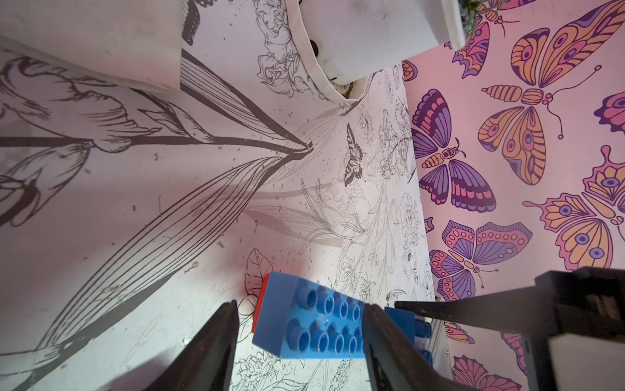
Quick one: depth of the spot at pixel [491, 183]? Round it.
around 55 centimeters
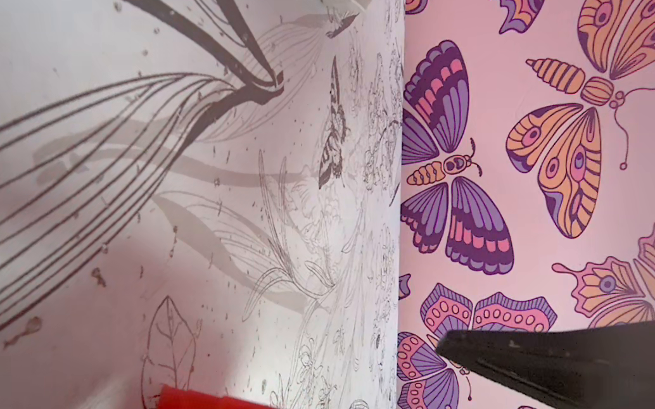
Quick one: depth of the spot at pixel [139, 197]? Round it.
around 12 centimeters
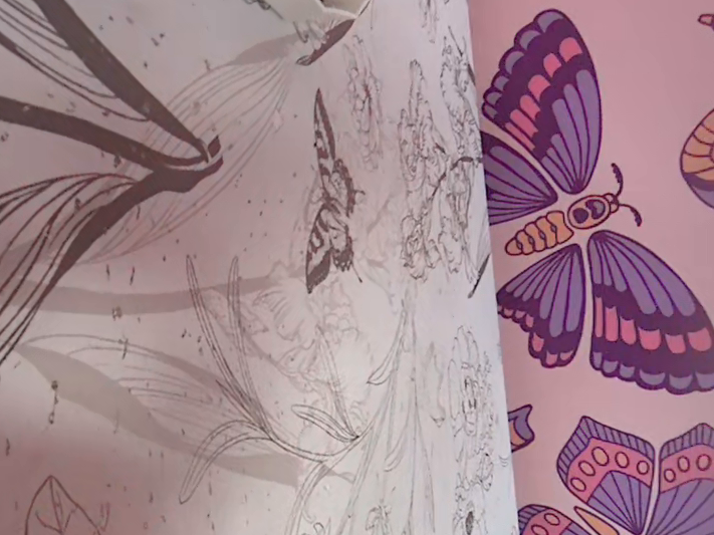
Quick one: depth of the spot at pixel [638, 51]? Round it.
around 68 centimeters
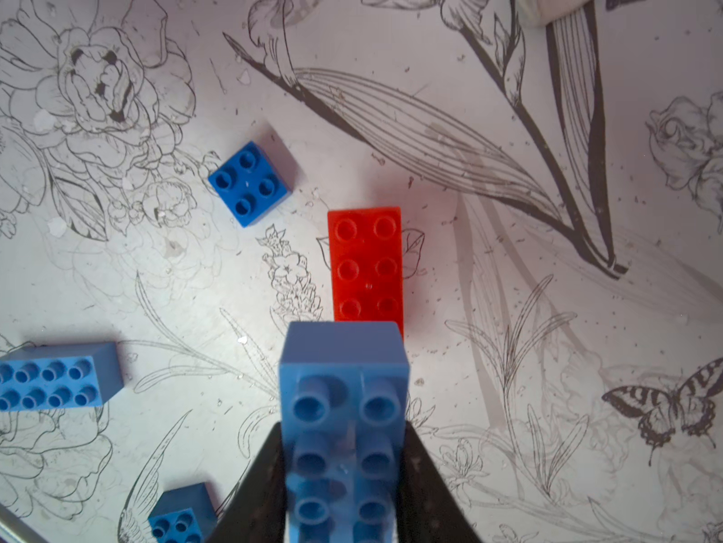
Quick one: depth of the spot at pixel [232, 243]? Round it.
around 18 centimeters
